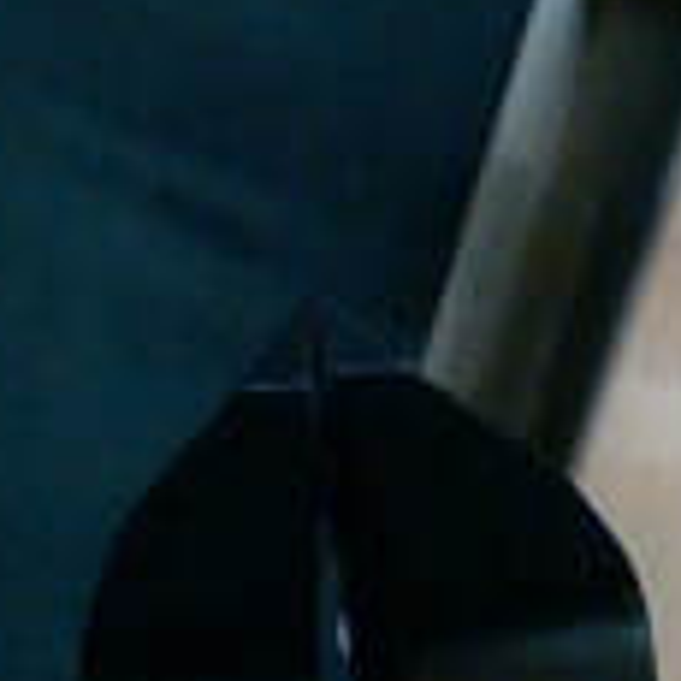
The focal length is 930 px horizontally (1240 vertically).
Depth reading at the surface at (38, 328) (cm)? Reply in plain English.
It's roughly 22.6 cm from the lens.
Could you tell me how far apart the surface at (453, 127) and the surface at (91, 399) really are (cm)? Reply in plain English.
Just about 10.1 cm.
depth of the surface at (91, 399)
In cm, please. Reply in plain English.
23.0 cm from the camera.
